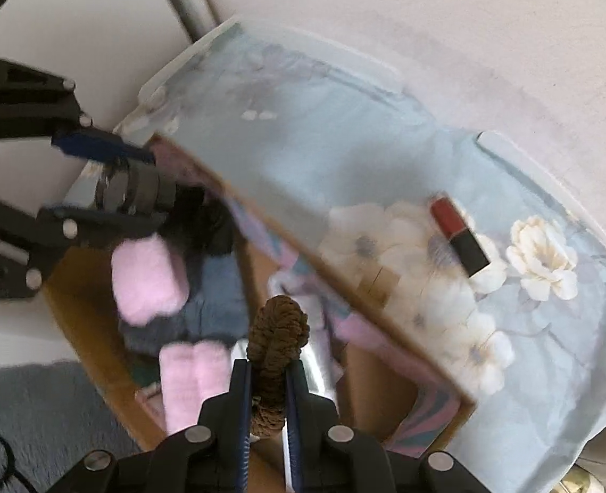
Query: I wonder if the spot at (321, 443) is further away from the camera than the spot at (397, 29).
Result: no
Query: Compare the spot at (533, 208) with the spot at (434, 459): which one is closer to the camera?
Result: the spot at (434, 459)
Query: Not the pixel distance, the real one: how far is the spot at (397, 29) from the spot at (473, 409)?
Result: 34.1cm
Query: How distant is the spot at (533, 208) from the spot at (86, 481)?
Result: 40.4cm
